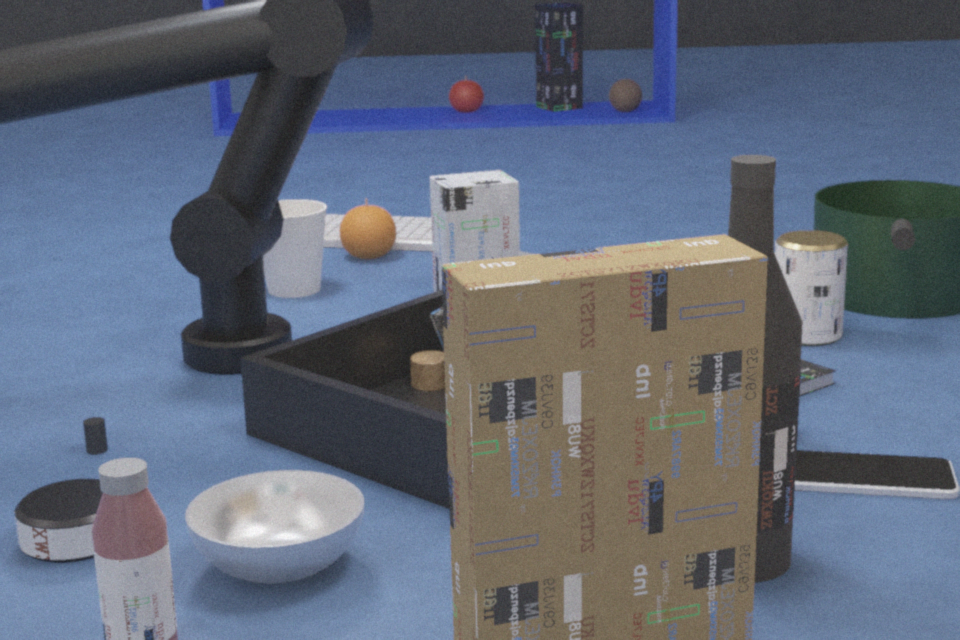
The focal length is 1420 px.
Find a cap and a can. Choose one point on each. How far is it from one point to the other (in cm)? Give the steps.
Cap: pixel (95, 435), depth ~ 126.6 cm
Can: pixel (815, 281), depth ~ 147.9 cm
Offset across the image ~ 70.6 cm
Depth offset = 147.9 - 126.6 = 21.3 cm
Total distance = sqrt(offset across the image**2 + depth offset**2) = sqrt(70.6**2 + 21.3**2) = 73.7 cm
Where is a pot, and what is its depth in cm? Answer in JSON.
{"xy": [885, 267], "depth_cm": 157.5}
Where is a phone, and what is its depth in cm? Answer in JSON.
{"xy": [875, 474], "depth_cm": 117.3}
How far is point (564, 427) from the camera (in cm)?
83.7
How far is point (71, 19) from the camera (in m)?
3.77
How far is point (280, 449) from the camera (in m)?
1.27
